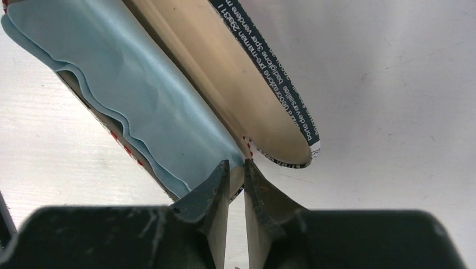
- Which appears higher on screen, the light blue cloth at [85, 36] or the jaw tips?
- the light blue cloth at [85, 36]
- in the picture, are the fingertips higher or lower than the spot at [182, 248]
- higher
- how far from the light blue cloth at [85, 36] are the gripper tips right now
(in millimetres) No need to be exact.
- 109 millimetres
